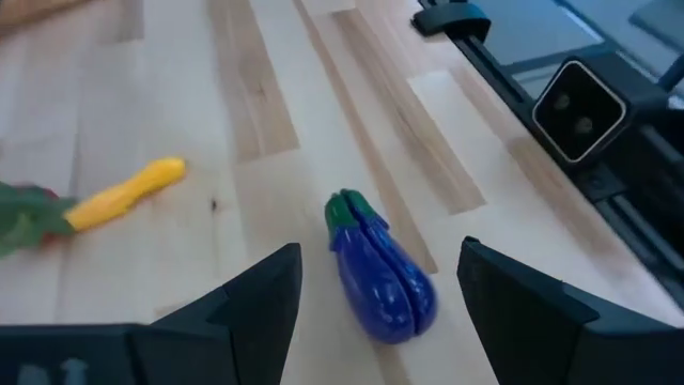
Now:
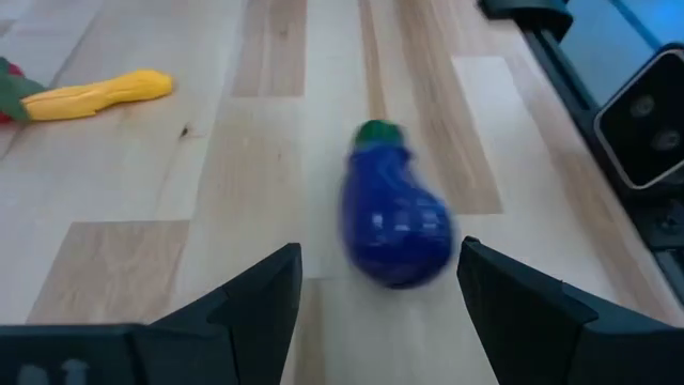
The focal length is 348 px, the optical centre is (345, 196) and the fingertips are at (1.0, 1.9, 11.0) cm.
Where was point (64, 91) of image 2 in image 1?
[100, 197]
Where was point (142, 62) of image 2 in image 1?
[148, 153]
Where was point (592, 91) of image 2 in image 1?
[522, 85]
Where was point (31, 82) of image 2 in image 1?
[64, 199]
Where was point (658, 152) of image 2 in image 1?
[581, 134]
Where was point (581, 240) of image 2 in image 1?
[546, 210]
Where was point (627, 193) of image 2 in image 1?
[567, 165]
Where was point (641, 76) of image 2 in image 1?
[557, 79]
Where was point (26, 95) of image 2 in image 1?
[65, 211]
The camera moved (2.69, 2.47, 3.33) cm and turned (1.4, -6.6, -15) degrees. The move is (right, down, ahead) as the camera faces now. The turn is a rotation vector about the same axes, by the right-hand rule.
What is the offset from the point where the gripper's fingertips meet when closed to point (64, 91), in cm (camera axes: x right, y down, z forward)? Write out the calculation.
In image 1: (100, 197)
Lens distortion: small
Without the rotation = (100, 197) rotated by (-1.4, 6.6, 15) degrees = (162, 151)
Disparity in x = 162 - 64 = 98 px
Pixels from centre = 162 - 345 = -183 px
Depth = (focal length * move right - pixels from centre * move ahead) / disparity = (348 * 2.69 - (-183) * 3.33) / 98 = (936.12 - (-609.39)) / 98 = 1545.51 / 98 = 15.8 cm
Right of the camera: about -13.0 cm
Down from the camera: about -4.8 cm
From the fingertips = (right, down, depth) - fingertips = (-13.0, -4.8, 15.8) - (1.0, 1.9, 11.0) = (-14.0, -6.7, 4.8) cm
Between the fingers? no
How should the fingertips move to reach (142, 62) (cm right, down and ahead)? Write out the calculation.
In image 1: (148, 153)
Lens distortion: small
Without the rotation = (148, 153) rotated by (-1.4, 6.6, 15) degrees = (214, 122)
Disparity in x = 214 - 142 = 72 px
Pixels from centre = 214 - 345 = -131 px
Depth = (focal length * move right - pixels from centre * move ahead) / disparity = (348 * 2.69 - (-131) * 3.33) / 72 = (936.12 - (-436.23)) / 72 = 1372.35 / 72 = 19.1 cm
Right of the camera = (x - centre x) * depth / focal length = (142 - 345) * 19.1 / 348 = -11.1 cm
Down from the camera = (y - centre y) * depth / focal length = (62 - 196) * 19.1 / 348 = -7.4 cm
From the fingertips = (right, down, depth) - fingertips = (-11.1, -7.4, 19.1) - (1.0, 1.9, 11.0) = (-12.1, -9.3, 8.1) cm
Between the fingers? no
